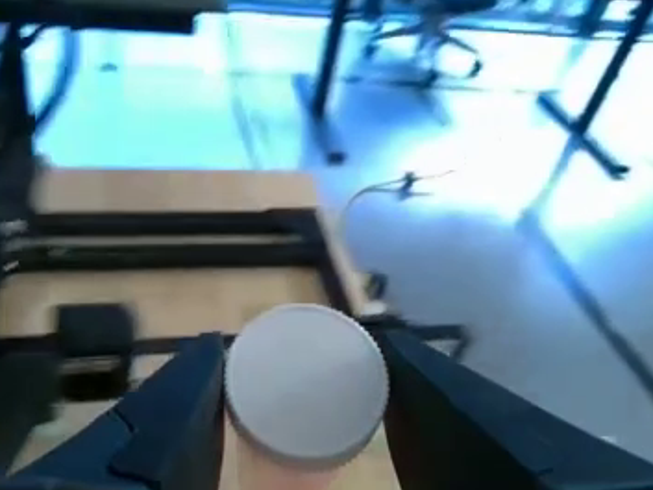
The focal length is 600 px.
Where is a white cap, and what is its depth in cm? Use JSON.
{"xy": [306, 368], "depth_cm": 9.7}
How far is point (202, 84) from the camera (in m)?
2.833
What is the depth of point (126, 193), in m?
0.707
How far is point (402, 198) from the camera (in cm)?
232.4
